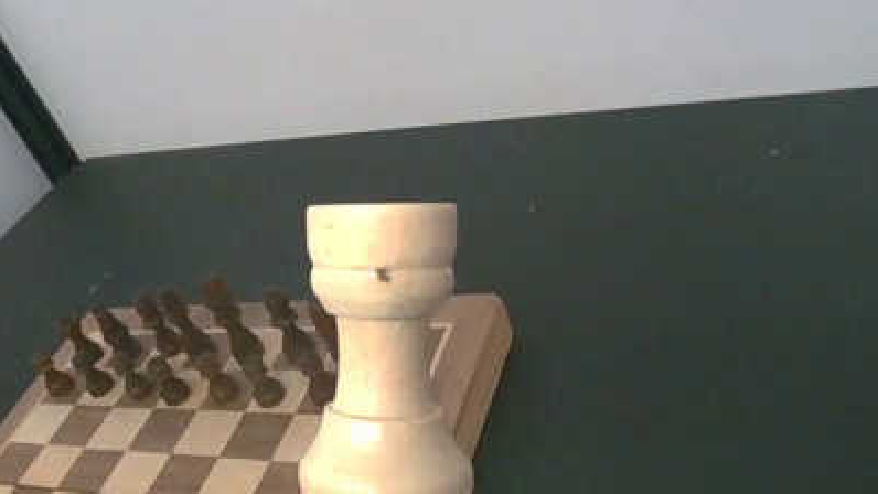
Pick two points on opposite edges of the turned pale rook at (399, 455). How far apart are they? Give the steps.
Actual size ≈ 1.5 cm
Endpoints: (305, 455), (464, 455)
Apparent size = 464 - 305 = 159 px
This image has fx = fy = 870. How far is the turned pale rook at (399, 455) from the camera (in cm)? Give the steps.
Distance = focal length × actual size / apparent size = 870 × 1.5 / 159 = 8.2 cm
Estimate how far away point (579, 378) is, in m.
0.401
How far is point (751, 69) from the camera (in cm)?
53.2
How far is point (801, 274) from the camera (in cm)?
39.6
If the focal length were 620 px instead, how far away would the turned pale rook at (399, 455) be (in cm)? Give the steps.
Distance = focal length × actual size / apparent size = 620 × 1.5 / 159 = 5.8 cm
